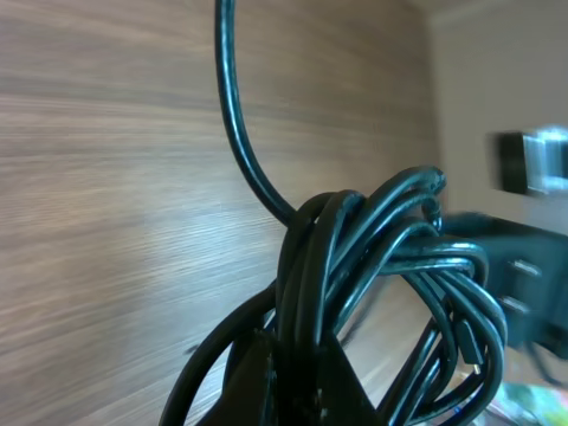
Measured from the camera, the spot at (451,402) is 14.3 cm away.
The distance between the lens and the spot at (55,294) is 27.5 cm.
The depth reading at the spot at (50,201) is 27.6 cm.
